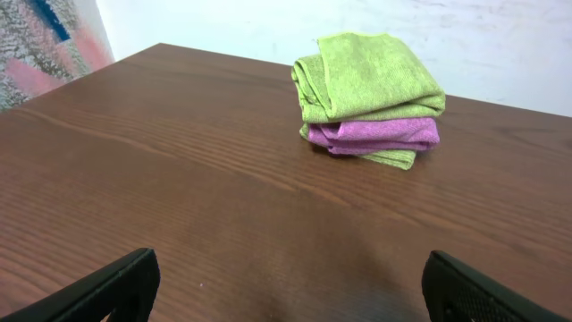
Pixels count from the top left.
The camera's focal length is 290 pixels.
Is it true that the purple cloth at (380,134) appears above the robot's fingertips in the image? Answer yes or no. Yes.
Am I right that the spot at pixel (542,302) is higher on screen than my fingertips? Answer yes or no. No.
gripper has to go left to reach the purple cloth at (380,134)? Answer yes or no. no
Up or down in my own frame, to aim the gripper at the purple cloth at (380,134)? The gripper should go down.
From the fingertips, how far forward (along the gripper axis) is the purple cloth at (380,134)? I'd say 23.4 cm.
